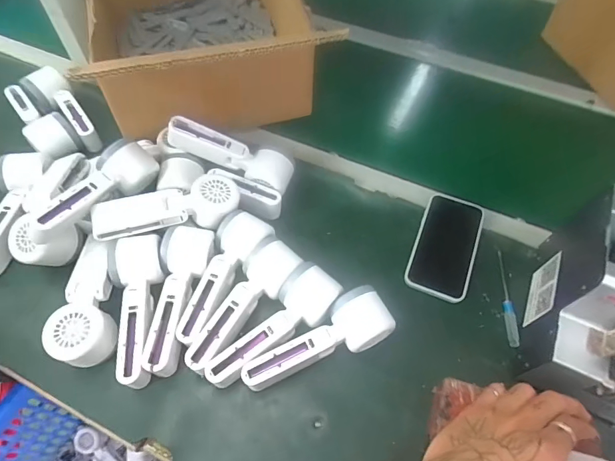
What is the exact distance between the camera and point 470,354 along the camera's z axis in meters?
0.454

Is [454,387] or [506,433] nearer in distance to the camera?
[506,433]

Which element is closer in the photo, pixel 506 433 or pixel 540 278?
pixel 506 433

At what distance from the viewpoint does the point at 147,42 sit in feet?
2.266

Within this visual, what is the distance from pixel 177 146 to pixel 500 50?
846mm

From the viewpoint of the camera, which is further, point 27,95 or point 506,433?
point 27,95

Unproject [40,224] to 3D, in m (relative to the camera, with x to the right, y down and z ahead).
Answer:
(-0.271, -0.006, 0.400)

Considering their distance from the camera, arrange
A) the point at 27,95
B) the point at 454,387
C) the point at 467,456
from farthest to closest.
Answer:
the point at 27,95, the point at 454,387, the point at 467,456

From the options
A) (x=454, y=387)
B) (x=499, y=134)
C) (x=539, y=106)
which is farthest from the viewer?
(x=499, y=134)

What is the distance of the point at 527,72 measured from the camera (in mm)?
896

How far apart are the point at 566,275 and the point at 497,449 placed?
0.201 metres

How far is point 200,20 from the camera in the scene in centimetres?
72.0

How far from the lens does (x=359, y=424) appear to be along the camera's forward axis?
1.334ft

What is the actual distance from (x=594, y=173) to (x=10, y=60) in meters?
1.140

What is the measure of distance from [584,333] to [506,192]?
0.862 m

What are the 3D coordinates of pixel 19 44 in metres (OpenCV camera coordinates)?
(-0.531, -0.343, 0.728)

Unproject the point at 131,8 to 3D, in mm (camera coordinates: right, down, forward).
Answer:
(-323, -408, 728)

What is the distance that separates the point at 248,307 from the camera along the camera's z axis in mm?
456

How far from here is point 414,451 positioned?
15.55 inches

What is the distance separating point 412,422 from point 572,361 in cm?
16.4

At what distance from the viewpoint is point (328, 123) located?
142.6cm

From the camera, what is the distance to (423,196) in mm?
557

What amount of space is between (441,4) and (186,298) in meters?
1.046
